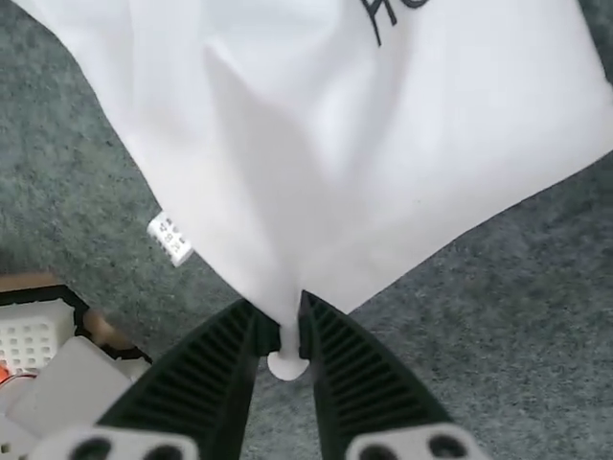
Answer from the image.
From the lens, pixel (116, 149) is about nineteen centimetres away.
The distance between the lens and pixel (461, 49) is fourteen centimetres.
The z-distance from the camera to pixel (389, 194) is sixteen centimetres.
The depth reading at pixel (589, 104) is fourteen centimetres.
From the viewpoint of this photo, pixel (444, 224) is seventeen centimetres away.
